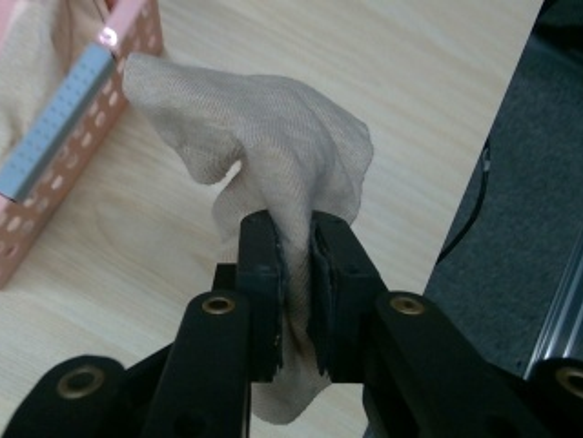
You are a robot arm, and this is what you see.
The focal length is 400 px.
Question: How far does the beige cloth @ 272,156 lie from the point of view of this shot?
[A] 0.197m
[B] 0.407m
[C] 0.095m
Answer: [C]

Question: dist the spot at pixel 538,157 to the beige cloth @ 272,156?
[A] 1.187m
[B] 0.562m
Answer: [A]

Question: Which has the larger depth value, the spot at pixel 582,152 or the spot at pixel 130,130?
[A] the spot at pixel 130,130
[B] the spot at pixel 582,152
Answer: [B]

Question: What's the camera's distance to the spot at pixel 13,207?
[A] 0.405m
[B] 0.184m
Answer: [B]

